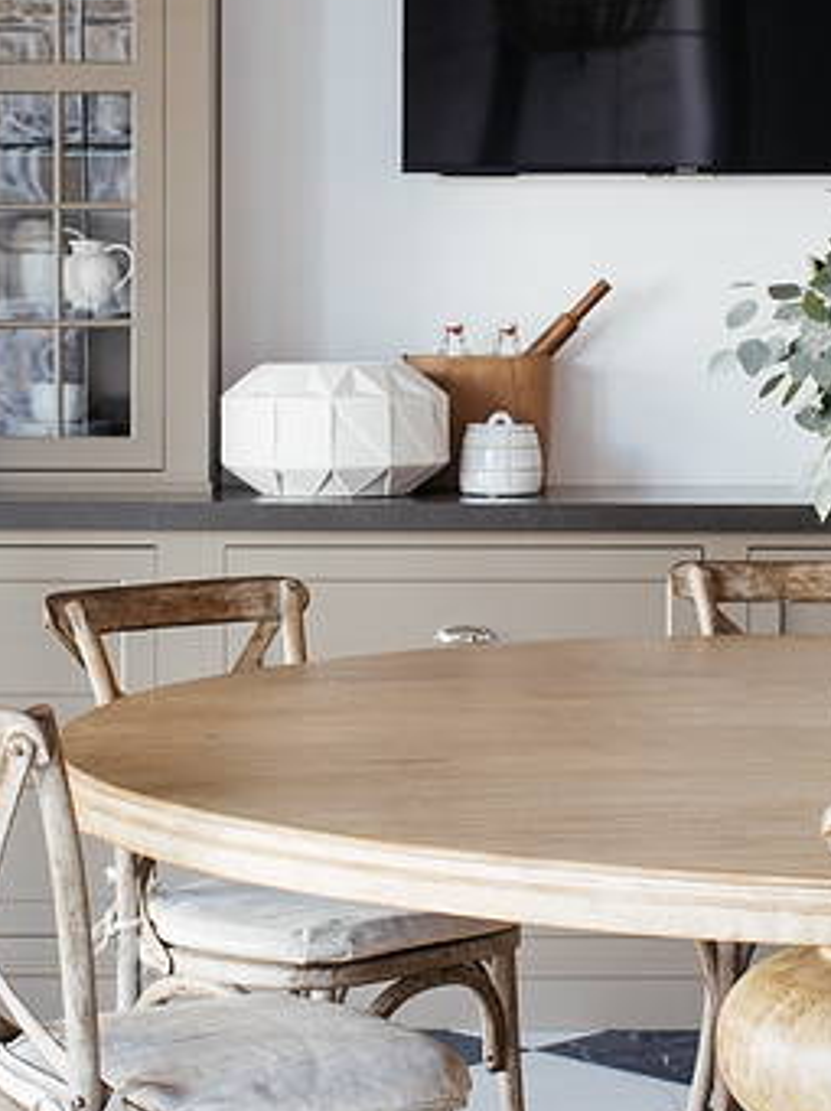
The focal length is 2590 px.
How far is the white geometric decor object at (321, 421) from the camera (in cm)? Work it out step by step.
Edges: (219, 432), (450, 427)
Physical size ≈ 38.7 cm
Size in the image = √((450 − 219)² + (432 − 427)²) = 231 px
Depth = focal length × physical size / size in the image = 2590 × 38.7 / 231 = 433.9 cm
